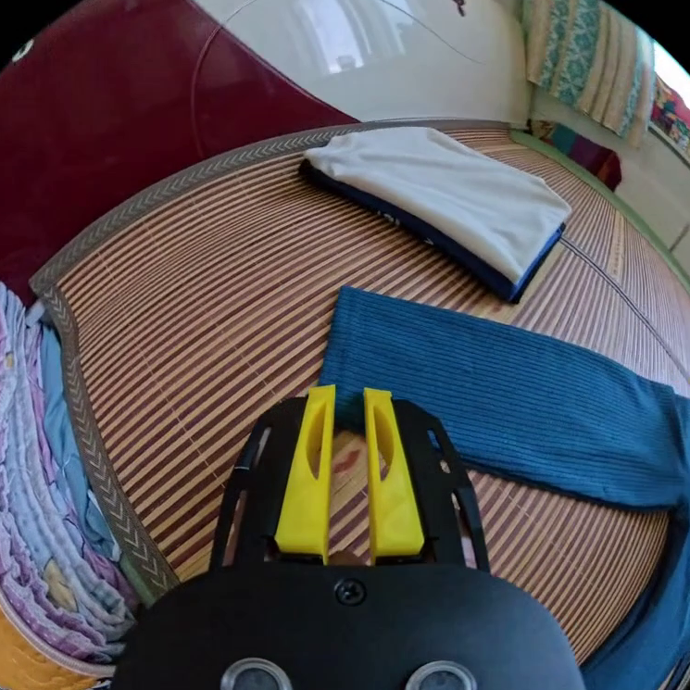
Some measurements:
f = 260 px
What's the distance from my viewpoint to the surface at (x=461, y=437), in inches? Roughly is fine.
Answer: Depth: 7in.
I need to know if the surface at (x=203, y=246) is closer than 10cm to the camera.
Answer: no
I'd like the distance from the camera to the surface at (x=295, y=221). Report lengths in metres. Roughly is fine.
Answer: Maybe 0.32m.
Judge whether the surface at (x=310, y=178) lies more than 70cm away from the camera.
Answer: no
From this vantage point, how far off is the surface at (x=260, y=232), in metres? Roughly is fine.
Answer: I'd estimate 0.31m.
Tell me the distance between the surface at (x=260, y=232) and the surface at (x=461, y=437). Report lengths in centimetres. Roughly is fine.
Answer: Best guess: 31cm.
